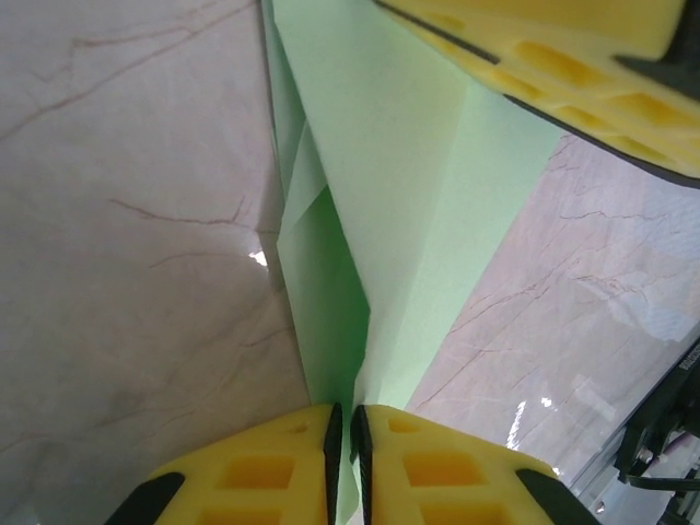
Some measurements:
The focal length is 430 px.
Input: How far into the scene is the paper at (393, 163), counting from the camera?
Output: 0.077 m
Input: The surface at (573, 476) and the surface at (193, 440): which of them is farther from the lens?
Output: the surface at (573, 476)
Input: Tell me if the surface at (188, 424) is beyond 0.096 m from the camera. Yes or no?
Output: no
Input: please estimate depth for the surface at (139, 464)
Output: 0.068 m
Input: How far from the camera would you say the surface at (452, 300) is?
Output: 0.106 m
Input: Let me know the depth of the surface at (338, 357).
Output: 0.086 m
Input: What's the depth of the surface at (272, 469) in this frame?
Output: 0.070 m
